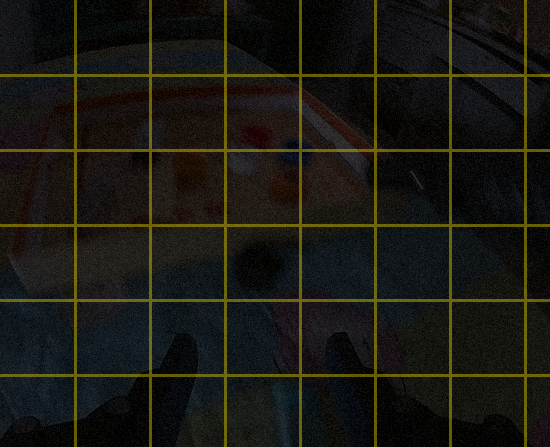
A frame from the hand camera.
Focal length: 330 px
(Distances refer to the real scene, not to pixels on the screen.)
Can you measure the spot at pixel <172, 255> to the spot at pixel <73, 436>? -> My estimate is 136 mm.
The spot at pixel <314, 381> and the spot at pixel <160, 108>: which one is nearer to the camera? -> the spot at pixel <314, 381>
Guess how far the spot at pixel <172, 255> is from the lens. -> I'd say 191 mm.
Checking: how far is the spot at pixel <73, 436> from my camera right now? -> Maybe 60 mm.
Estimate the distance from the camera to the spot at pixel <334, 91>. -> About 2176 mm.
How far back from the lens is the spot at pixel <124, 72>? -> Looks like 468 mm.
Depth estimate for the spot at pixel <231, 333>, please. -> Close to 173 mm.
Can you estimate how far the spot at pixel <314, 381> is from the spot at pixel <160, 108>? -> I'd say 317 mm.
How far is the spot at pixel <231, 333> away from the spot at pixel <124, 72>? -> Around 483 mm, point to point.
